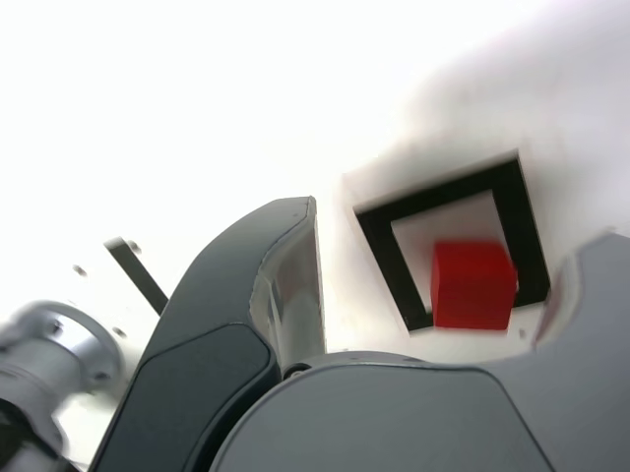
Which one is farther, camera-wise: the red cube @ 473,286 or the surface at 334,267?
the surface at 334,267
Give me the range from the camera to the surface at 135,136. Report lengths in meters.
0.247m
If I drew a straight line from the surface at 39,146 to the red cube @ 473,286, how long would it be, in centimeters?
29.7cm
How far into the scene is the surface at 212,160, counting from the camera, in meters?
0.245m
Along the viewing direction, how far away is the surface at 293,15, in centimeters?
19.7cm
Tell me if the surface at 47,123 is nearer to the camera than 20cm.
no
